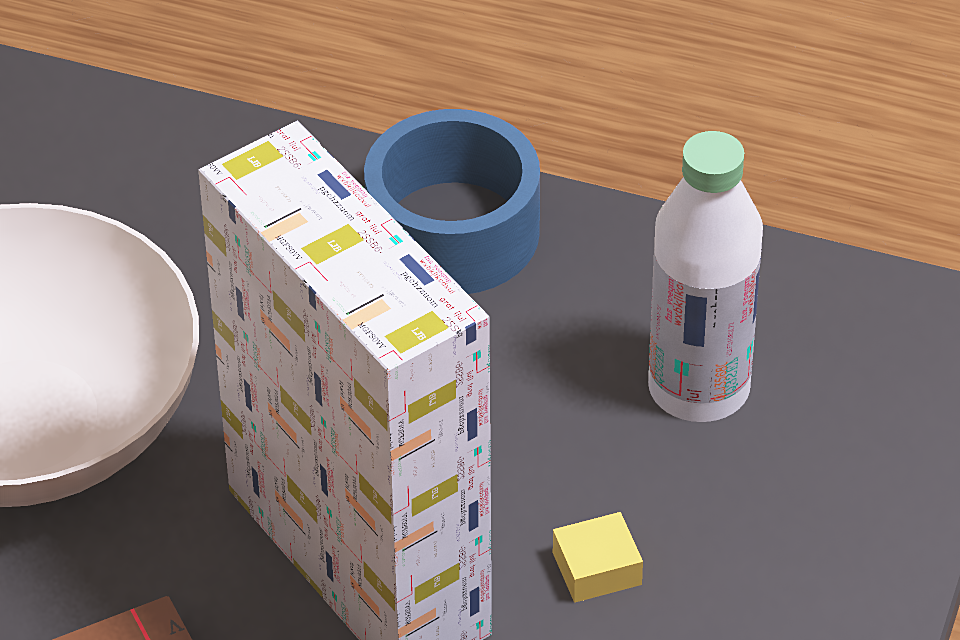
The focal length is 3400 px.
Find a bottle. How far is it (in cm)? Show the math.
Location: (705, 285)
Endpoints: (653, 273), (758, 279)
Apparent size = √((758 − 653)² + (279 − 273)²) = 105 px
Actual size ≈ 5.3 cm
Distance = focal length × actual size / apparent size = 3400 × 5.3 / 105 = 171.6 cm
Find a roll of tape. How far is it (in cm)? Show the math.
Location: (468, 161)
Endpoints: (403, 120), (533, 253)
Apparent size = √((533 − 403)² + (253 − 120)²) = 186 px
Actual size ≈ 10.2 cm
Distance = focal length × actual size / apparent size = 3400 × 10.2 / 186 = 186.5 cm
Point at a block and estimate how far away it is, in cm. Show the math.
Location: (597, 557)
Endpoints: (559, 567), (635, 547)
Apparent size = √((635 − 559)² + (567 − 547)²) = 79 px
Actual size ≈ 3.9 cm
Distance = focal length × actual size / apparent size = 3400 × 3.9 / 79 = 167.8 cm
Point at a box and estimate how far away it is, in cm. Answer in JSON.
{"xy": [350, 392], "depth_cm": 153.7}
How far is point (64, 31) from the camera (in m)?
2.911
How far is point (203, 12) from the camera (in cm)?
292.6
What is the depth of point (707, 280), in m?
1.694
